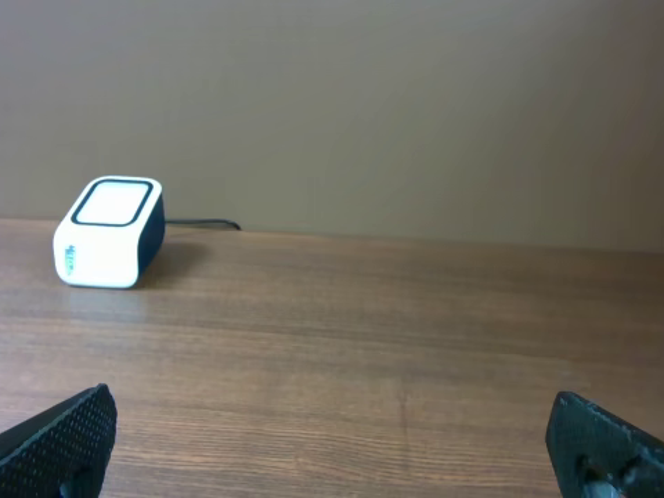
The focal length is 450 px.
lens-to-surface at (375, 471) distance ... 0.295 m.
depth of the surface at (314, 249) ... 0.602 m.
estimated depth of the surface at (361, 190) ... 0.624 m.
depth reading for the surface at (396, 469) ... 0.296 m.
